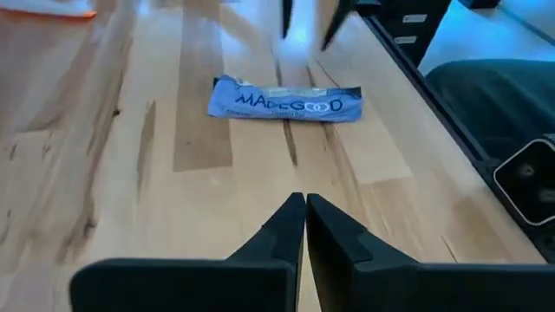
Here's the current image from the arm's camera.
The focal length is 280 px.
Is the surface at (114, 30) further away from the camera than the surface at (379, 250)? (yes/no)
yes
distance from camera to the surface at (368, 98)? A rough figure will do.
26 centimeters
In this photo, does the surface at (370, 229) lie less than 30 centimeters from the point the shot was taken from? (yes/no)
yes
What is the true 3D distance from the surface at (370, 229) to the surface at (395, 56)? A rough figure will do.
21 centimeters
